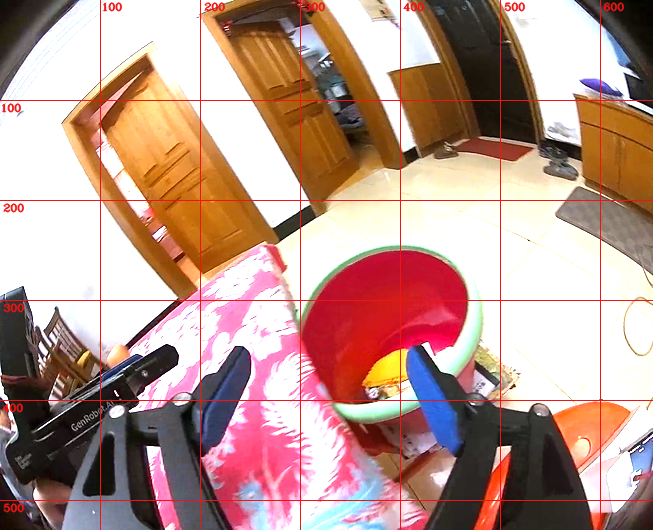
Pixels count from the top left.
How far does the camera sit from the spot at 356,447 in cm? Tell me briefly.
Maybe 17 centimetres.

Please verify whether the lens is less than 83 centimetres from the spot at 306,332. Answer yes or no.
Yes

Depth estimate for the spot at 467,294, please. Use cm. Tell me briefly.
Somewhere near 25 centimetres.

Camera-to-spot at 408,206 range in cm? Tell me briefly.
The camera is 149 centimetres from the spot at 408,206.

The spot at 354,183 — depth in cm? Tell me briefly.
I'd estimate 221 centimetres.

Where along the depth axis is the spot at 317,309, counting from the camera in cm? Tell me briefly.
The depth is 37 centimetres.

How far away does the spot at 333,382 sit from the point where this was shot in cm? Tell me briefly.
Somewhere near 38 centimetres.

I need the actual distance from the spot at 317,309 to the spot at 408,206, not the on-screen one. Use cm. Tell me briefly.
It comes to 135 centimetres.

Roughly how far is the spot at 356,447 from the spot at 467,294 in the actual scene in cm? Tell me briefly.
approx 20 centimetres

